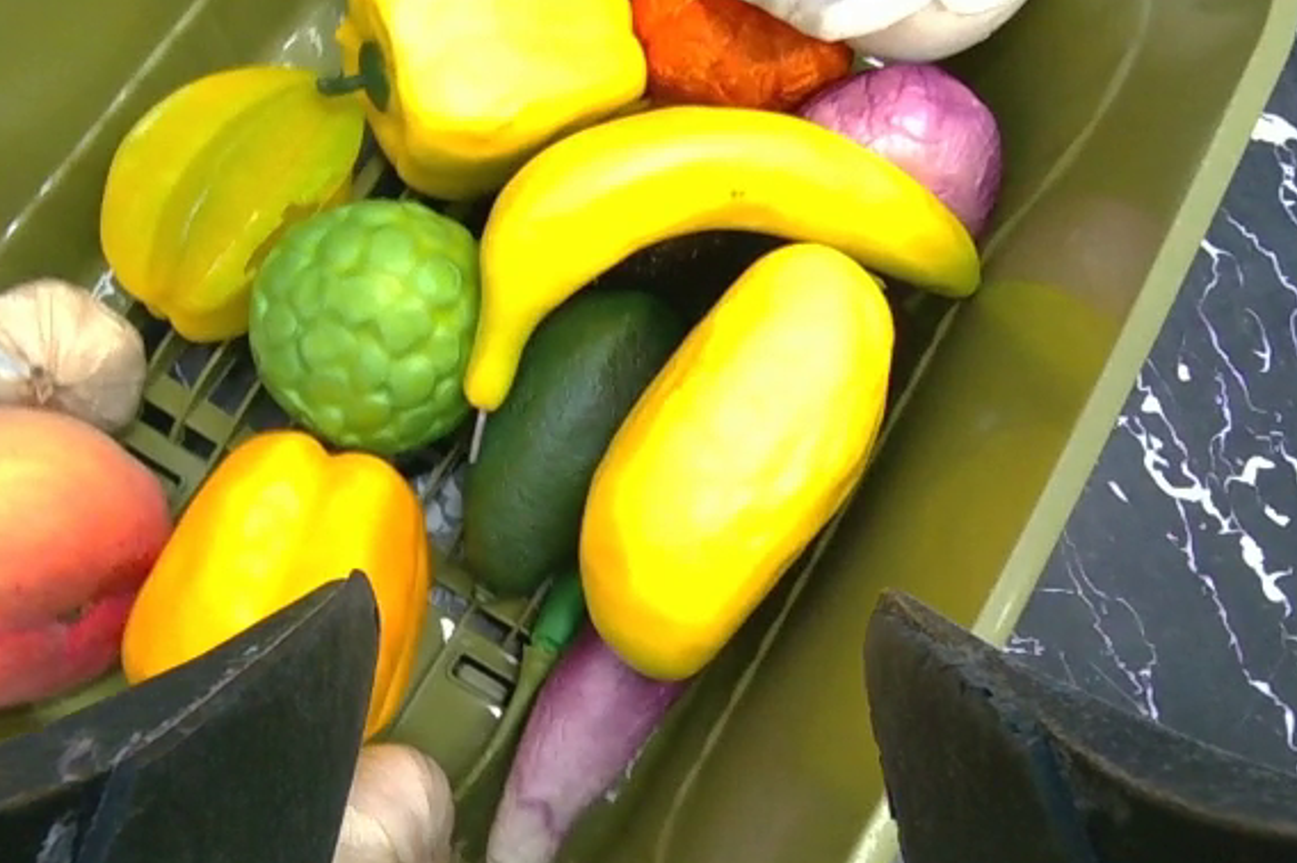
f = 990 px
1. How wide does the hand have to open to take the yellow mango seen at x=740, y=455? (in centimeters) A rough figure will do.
6 cm
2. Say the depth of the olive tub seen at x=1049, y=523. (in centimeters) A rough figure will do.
Somewhere near 20 cm.
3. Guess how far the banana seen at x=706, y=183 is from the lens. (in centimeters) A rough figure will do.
About 25 cm.
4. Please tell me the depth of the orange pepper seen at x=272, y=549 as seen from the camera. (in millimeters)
The depth is 254 mm.
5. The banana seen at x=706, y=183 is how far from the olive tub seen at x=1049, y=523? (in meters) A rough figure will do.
Looks like 0.12 m.
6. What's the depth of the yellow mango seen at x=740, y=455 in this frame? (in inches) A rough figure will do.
10 in or so.
